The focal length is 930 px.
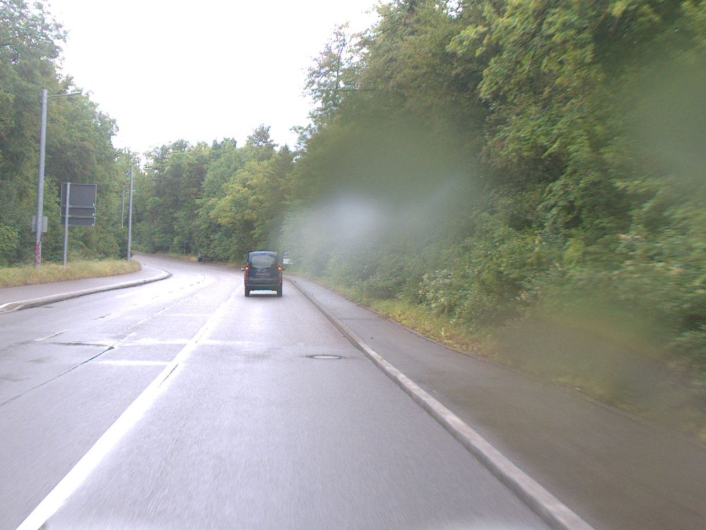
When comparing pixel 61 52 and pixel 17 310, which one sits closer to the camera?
pixel 17 310

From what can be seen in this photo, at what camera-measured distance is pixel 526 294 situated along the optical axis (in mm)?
14940

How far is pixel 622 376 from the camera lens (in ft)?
35.8

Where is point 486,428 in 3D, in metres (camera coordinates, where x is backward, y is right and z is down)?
(-8.38, 1.18, 1.38)

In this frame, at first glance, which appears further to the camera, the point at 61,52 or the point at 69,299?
the point at 61,52

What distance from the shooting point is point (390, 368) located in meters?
13.3

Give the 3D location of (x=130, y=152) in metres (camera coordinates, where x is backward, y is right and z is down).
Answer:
(-77.10, -18.60, -8.94)

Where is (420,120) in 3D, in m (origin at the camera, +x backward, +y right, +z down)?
(-29.74, 2.11, -4.36)

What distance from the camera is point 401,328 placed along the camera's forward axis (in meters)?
21.3

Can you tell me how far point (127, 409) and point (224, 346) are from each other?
25.0 ft

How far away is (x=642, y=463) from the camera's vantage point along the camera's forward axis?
7135 millimetres

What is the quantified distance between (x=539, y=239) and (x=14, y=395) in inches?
433

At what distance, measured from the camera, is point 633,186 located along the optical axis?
39.7 feet

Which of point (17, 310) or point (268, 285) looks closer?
point (17, 310)

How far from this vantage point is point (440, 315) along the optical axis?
20.0m

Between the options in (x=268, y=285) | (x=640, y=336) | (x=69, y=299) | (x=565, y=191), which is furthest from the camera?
(x=268, y=285)

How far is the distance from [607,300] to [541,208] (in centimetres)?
564

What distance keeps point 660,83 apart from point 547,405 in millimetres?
6863

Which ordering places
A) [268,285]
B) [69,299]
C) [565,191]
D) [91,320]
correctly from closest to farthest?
[565,191] → [91,320] → [69,299] → [268,285]

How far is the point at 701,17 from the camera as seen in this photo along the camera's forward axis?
41.7 ft

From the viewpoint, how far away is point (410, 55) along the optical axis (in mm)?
22791

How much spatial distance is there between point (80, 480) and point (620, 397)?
20.1ft

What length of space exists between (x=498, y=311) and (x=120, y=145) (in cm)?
6403
